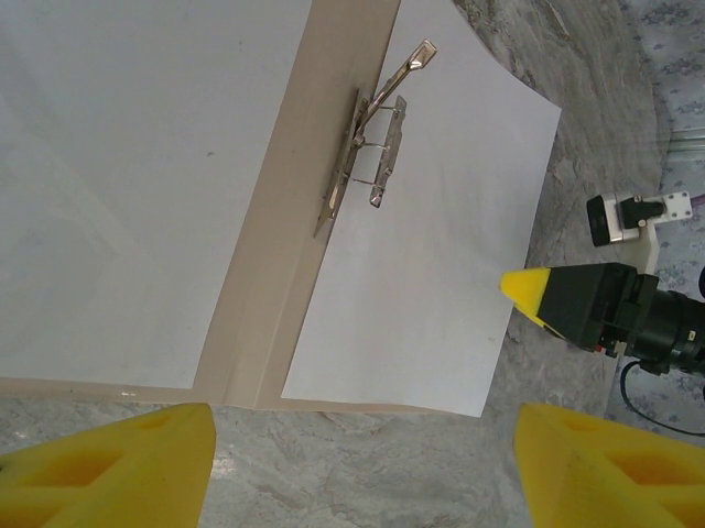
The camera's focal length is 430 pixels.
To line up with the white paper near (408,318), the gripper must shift right.
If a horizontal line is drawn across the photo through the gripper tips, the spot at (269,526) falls below it.
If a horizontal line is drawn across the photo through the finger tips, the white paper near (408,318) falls above it.
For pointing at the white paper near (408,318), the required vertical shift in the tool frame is down.
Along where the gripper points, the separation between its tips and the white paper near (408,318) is 213 millimetres.
